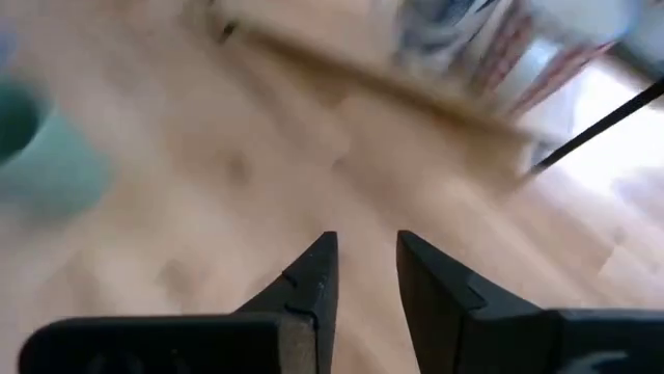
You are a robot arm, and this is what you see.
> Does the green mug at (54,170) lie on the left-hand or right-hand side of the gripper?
left
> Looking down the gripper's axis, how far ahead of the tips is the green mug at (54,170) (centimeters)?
14.3
